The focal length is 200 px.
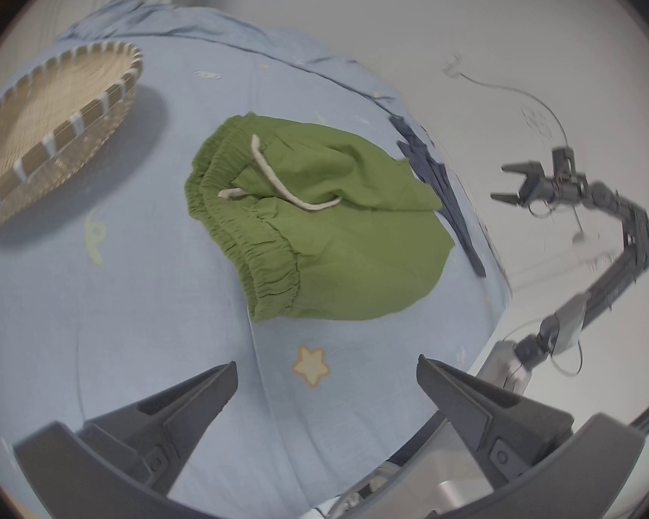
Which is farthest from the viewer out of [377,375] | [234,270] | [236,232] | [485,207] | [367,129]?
[485,207]

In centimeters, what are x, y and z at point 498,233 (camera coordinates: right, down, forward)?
(83.6, -13.2, 74.9)

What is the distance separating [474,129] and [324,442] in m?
1.354

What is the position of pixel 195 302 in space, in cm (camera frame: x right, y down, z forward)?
(-10.0, 3.2, 13.4)

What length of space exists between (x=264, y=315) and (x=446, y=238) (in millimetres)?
448

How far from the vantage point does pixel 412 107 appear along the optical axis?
1080 millimetres

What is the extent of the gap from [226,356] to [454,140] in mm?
1340

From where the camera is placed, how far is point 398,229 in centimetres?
30.5

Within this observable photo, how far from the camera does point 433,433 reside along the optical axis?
0.622 ft

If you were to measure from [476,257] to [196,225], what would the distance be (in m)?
0.668

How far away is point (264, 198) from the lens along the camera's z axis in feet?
0.557

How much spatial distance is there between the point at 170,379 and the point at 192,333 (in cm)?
3.8

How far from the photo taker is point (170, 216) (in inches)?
5.75

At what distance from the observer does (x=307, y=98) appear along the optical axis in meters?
0.377

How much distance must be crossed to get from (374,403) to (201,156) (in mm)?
279

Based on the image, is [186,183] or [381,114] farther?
[381,114]

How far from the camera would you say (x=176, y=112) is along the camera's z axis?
0.604 ft

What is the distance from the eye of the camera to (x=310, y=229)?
13.7 centimetres

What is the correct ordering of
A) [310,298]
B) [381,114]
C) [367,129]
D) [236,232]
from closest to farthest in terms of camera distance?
[236,232] < [310,298] < [367,129] < [381,114]

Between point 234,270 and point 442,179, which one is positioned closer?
point 234,270

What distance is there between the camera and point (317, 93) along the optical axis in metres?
0.418

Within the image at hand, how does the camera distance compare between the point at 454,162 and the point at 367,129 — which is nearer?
the point at 367,129

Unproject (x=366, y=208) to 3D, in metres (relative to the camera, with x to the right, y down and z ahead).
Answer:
(0.062, -0.076, 0.281)
